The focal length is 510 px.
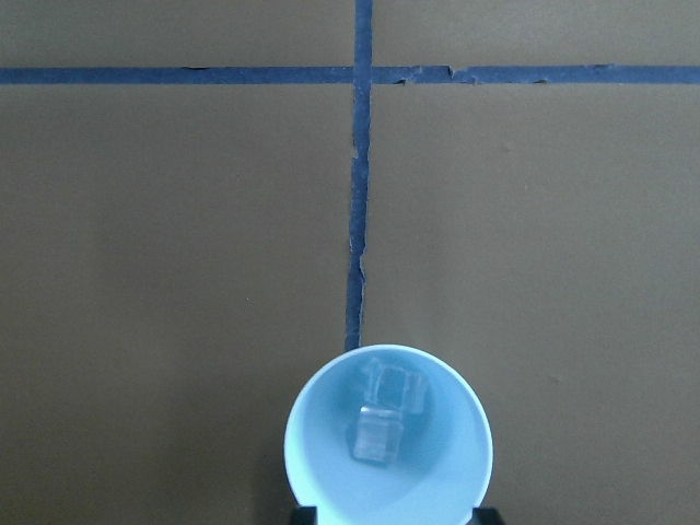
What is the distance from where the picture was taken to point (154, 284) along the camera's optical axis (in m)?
0.28

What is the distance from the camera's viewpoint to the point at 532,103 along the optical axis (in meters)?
0.28

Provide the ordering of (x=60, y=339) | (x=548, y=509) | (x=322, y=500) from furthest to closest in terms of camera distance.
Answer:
(x=60, y=339) → (x=548, y=509) → (x=322, y=500)

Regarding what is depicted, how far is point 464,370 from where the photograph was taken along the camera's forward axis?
0.27 m

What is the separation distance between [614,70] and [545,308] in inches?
5.29

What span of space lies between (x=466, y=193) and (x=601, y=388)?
124mm

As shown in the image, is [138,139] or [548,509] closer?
[548,509]

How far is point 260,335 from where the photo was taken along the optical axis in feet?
0.91

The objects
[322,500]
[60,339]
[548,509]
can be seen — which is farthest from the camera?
[60,339]

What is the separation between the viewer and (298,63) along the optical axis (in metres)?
0.28

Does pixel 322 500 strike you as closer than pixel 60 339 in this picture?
Yes

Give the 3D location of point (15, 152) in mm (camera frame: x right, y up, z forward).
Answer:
(-195, 63, 293)

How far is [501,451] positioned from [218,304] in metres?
0.17

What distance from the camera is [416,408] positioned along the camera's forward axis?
0.862ft

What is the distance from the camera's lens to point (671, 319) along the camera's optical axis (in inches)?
10.37

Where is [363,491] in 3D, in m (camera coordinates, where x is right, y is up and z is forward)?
(0.006, -0.106, 0.233)

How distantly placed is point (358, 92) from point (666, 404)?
0.23 m

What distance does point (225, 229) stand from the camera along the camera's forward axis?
282mm

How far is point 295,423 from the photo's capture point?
197 millimetres

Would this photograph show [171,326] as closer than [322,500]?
No

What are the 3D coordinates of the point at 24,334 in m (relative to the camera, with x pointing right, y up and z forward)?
(-0.185, -0.042, 0.286)

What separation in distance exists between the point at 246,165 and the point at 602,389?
0.23 m

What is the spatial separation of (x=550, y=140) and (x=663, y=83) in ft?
0.22
